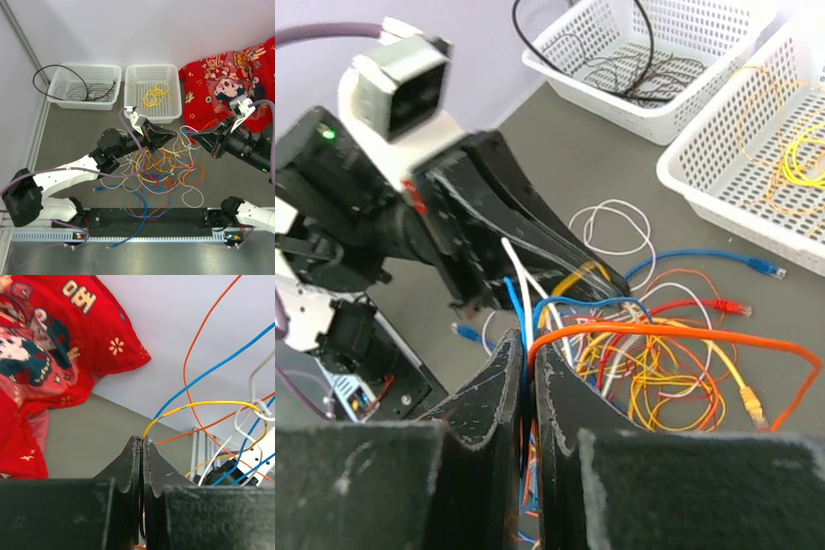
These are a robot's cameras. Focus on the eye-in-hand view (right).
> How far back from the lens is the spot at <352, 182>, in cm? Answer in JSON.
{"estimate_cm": 27.9}
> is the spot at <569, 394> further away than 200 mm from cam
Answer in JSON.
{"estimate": false}
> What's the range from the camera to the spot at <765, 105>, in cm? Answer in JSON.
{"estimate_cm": 63.5}
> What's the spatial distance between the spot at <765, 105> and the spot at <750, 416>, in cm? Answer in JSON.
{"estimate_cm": 42.9}
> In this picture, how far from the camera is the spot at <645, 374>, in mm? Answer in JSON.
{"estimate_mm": 534}
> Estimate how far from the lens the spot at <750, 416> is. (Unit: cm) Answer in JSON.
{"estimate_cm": 47.7}
